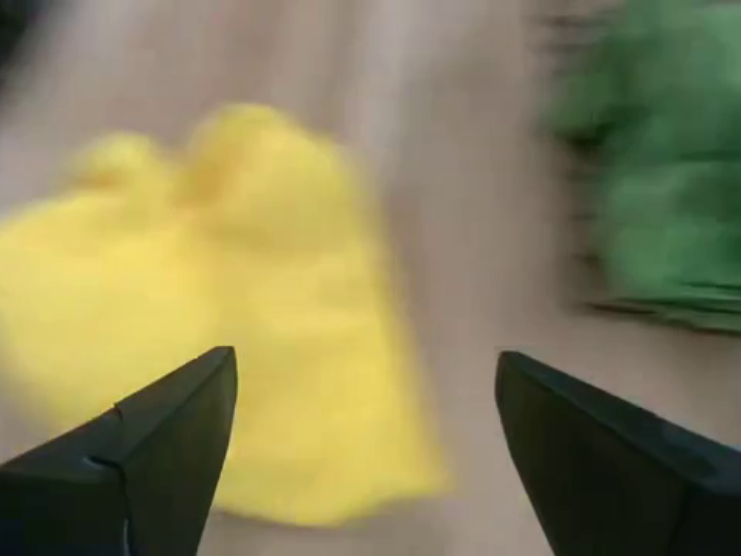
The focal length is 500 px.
left or right from the fingertips to the yellow towel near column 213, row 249: Left.
